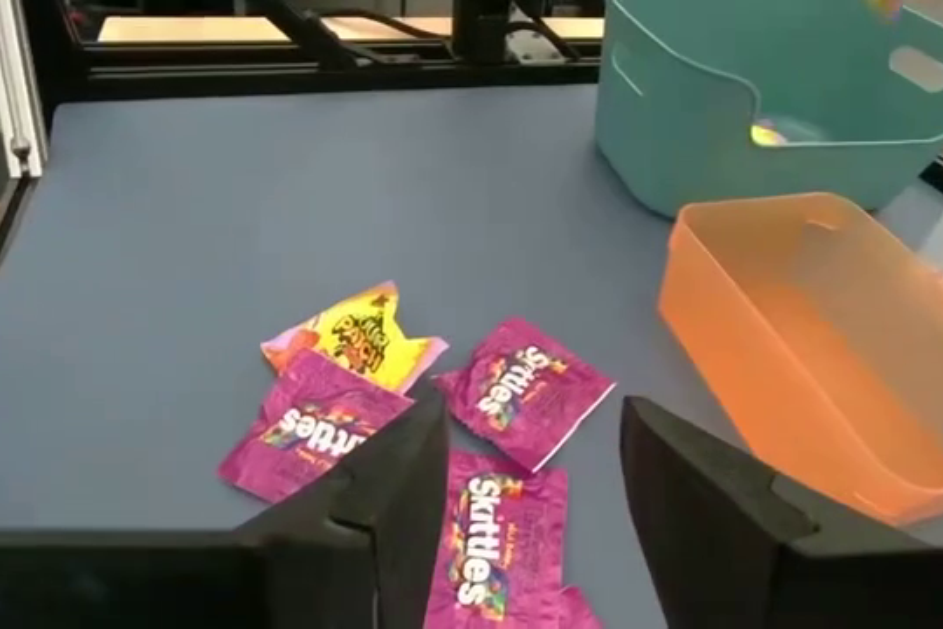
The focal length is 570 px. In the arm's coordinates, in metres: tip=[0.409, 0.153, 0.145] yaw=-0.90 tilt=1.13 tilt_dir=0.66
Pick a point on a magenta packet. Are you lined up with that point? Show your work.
Magenta packet: at (493, 525)
Spot straight below the gripper: below the image
Offset right in the image ~ -0.005 m
Offset up in the image ~ 0.045 m
Image right, in the arm's axes = (cos(yaw), sin(yaw)) = (cos(-0.90), sin(-0.90)) = (0.622, -0.783)
Image up, in the arm's axes = (-sin(yaw), cos(yaw)) = (0.783, 0.622)
Move = offset right * image right + offset up * image up = -0.005 * (0.622, -0.783) + 0.045 * (0.783, 0.622) = (0.032, 0.032) m
Target = tip + move = (0.409, 0.153) + (0.032, 0.032) = (0.441, 0.185) m
Distance to move = sqrt(0.032**2 + 0.032**2) = 0.045 m
Lined up (within 0.02 m)? 0.045 >= 0.02, so no
